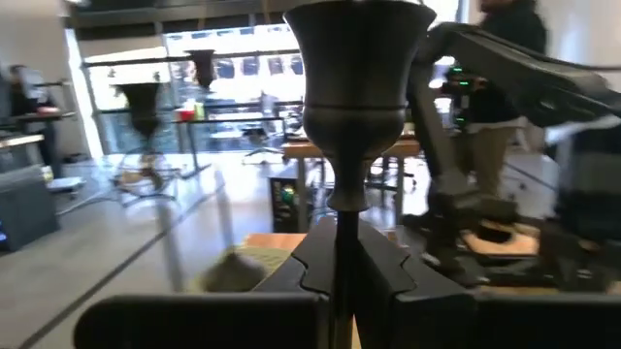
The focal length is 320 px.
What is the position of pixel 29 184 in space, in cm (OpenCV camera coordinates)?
(-247.6, 6.0, 271.6)

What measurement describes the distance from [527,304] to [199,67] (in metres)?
4.774

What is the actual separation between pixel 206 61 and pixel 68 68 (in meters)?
1.999

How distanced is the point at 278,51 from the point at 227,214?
2.401 meters

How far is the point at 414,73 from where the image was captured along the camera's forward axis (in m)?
0.495

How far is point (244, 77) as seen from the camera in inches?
168.86

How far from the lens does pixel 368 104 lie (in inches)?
3.12

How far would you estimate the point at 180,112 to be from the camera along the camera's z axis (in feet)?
13.394

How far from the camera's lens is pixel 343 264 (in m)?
0.092

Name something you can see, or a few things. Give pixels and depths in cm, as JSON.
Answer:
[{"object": "cup", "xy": [358, 68], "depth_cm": 7.6}]

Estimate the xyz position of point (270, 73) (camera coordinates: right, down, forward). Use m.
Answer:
(-0.574, -1.416, 4.242)

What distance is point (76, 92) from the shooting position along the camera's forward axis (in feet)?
14.624

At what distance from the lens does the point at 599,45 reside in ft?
9.717

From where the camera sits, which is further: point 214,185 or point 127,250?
point 214,185

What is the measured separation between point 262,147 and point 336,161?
468.3cm

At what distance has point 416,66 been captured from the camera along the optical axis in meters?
0.484

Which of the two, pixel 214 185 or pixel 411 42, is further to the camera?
pixel 214 185

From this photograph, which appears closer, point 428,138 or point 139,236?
point 428,138
